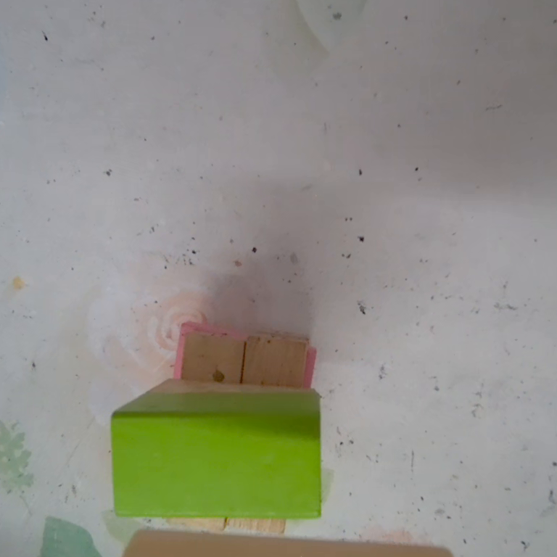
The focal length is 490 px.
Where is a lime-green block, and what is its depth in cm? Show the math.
Position in the image: (211, 455)
Opposite edges: (112, 454), (320, 454)
Size in pixels = 320 - 112 = 208 px
Actual size ≈ 5.7 cm
Distance from the camera = focal length · actual size / size in pixels = 490 · 5.7 / 208 = 13.4 cm
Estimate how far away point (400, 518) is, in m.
0.243
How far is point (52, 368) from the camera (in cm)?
24.7
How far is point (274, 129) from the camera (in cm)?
23.1
